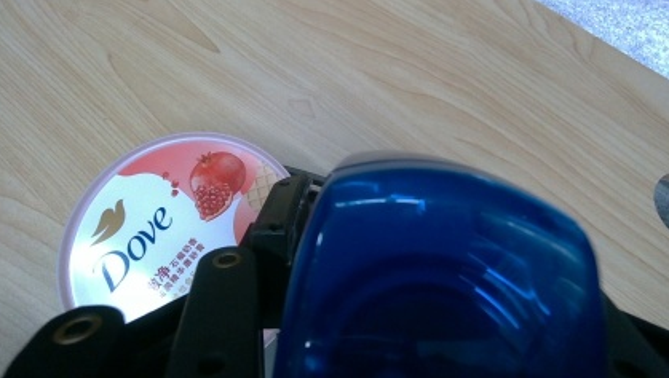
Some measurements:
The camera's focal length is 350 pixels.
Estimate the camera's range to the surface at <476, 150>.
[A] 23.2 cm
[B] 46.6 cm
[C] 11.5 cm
A
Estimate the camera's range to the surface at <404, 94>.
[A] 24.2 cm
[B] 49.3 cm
A
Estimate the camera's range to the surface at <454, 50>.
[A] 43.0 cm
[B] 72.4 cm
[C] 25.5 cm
C
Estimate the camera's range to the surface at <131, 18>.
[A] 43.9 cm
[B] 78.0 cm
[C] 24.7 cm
C
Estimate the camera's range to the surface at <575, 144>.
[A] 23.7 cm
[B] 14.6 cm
A
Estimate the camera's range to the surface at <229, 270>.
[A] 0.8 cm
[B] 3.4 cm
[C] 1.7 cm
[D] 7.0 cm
D
